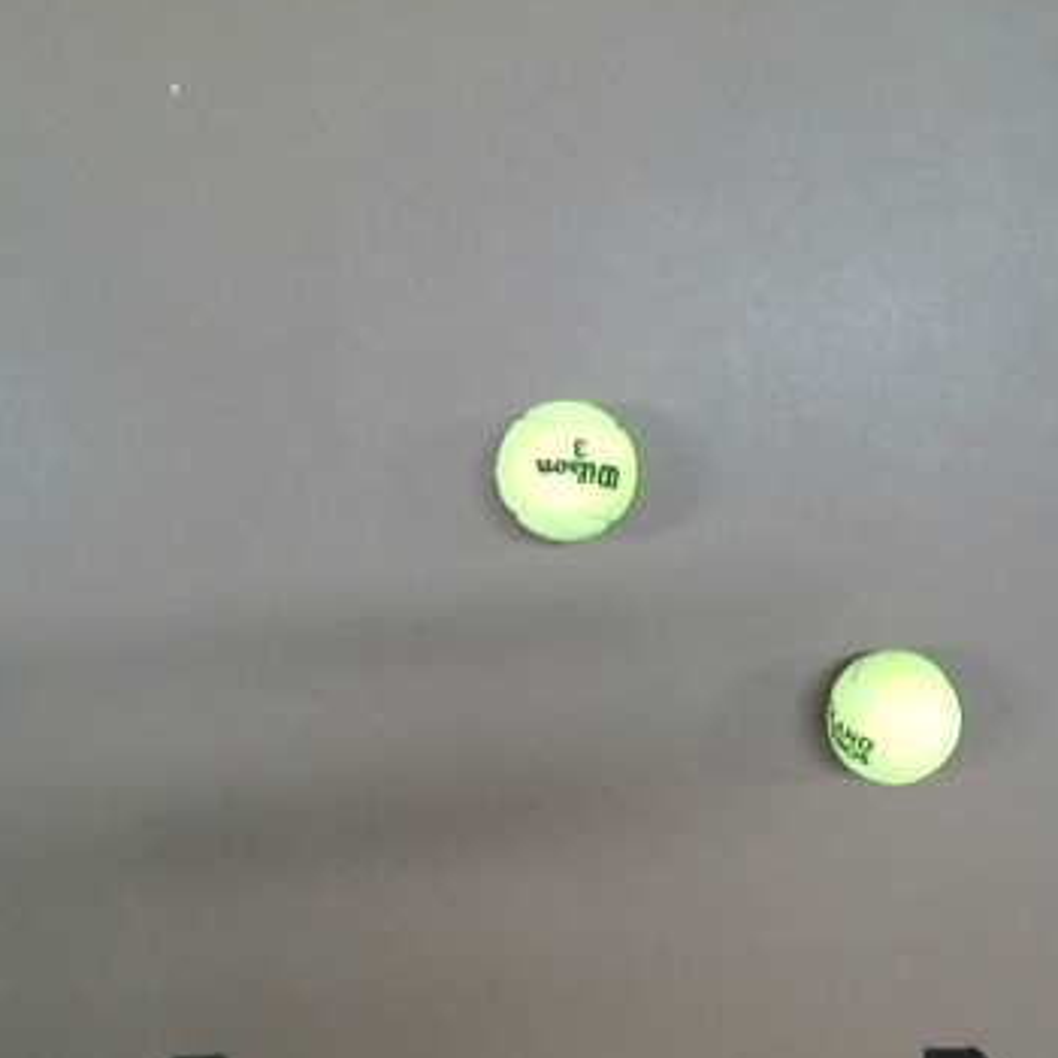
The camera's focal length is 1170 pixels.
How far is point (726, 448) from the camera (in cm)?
61.2
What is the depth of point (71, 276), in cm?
59.9
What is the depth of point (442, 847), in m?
0.650
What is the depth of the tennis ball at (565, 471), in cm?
56.4
